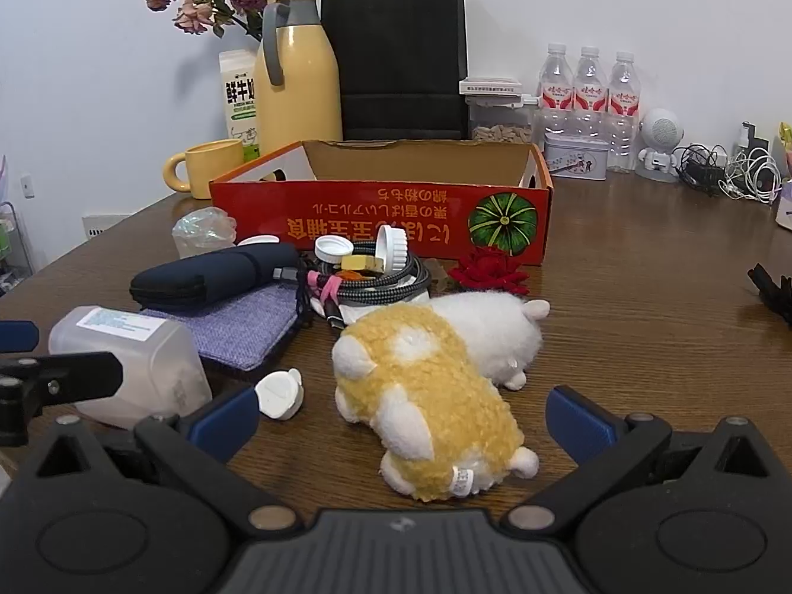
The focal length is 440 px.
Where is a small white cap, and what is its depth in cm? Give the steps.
Pixel: (391, 240)
Edge pixels: (391, 226), (391, 273)
Size in pixels = 273 - 226 = 47 px
Actual size ≈ 3.5 cm
Depth = focal length * actual size / size in pixels = 440 * 3.5 / 47 = 32.8 cm
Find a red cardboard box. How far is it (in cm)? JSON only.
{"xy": [457, 195], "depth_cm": 35.9}
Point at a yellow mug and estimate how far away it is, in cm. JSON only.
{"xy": [210, 160], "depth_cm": 59.3}
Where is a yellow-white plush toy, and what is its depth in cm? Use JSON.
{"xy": [408, 374], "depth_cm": 18.0}
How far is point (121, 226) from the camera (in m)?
0.541
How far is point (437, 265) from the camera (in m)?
0.372
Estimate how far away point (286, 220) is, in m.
0.407
